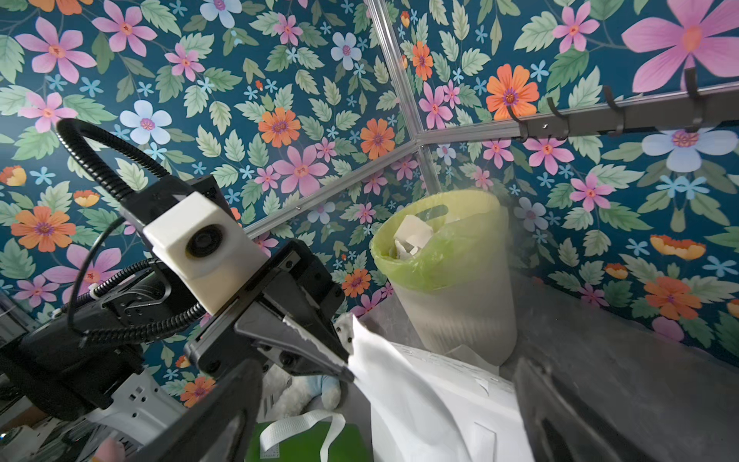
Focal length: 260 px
[request] Could you work out the distance between the yellow-green liner seen at (448,259) and the sheet seen at (404,396)? Use a full sentence.
[reply] Measured point to point, the yellow-green liner seen at (448,259) and the sheet seen at (404,396) are 291 mm apart.
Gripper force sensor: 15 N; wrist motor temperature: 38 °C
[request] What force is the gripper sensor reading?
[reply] The gripper force sensor reads 15 N.
[request] Tell me how far into the scene the yellow-green liner seen at (448,259) sits, measured from the camera. Use a full sentence.
[reply] The yellow-green liner seen at (448,259) lies at roughly 400 mm from the camera.
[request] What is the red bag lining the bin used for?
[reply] The bag is yellow-green, not red; it lines the bin.
[request] Distance from camera to point (457,312): does it exceed 1000 mm? Yes or no?
[reply] no
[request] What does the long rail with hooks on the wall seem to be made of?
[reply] Metal
[request] Work out how much farther point (495,94) lies from the camera than the sheet seen at (404,396) does. Use a full sentence.
[reply] The offset in depth of point (495,94) relative to the sheet seen at (404,396) is 424 mm.
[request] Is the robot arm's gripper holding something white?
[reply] Yes, it is.
